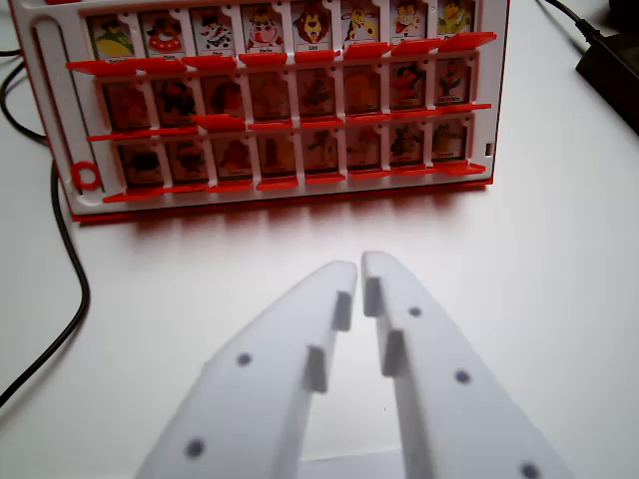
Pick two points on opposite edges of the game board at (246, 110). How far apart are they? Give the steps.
Actual size ≈ 30.7 cm
Endpoints: (38, 110), (499, 110)
Size in pixels = 499 - 38 = 461 px
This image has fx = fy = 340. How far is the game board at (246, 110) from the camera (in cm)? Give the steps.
Distance from the camera = focal length * actual size / size in pixels = 340 * 30.7 / 461 = 22.6 cm
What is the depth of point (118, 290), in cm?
23.2
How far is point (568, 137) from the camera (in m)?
0.292
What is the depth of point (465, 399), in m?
0.056
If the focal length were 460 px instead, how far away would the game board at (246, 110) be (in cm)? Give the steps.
Distance from the camera = focal length * actual size / size in pixels = 460 * 30.7 / 461 = 30.6 cm
